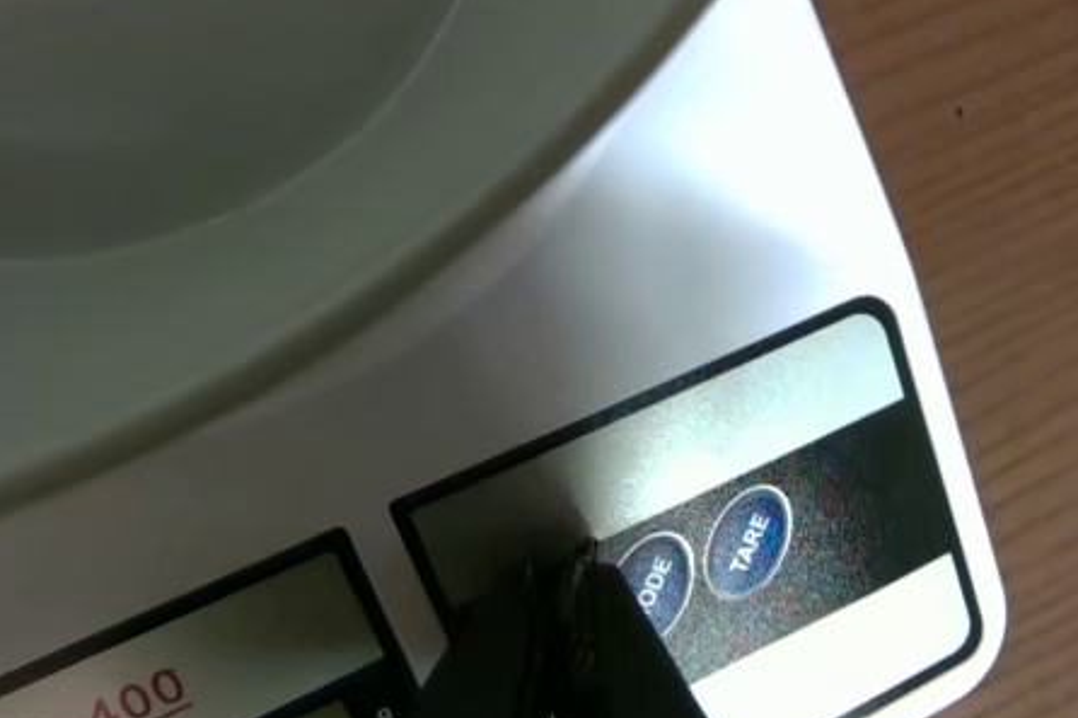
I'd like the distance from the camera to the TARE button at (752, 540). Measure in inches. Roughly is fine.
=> ~4 inches
